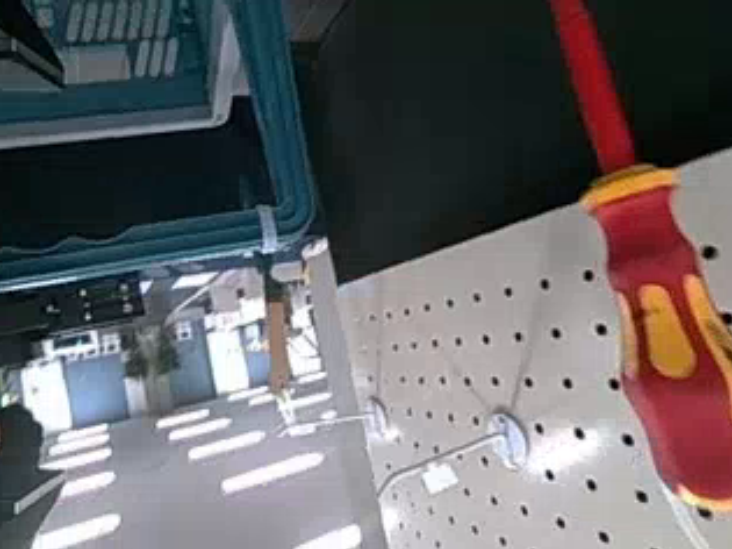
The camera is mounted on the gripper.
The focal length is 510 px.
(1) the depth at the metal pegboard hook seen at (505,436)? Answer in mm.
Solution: 331
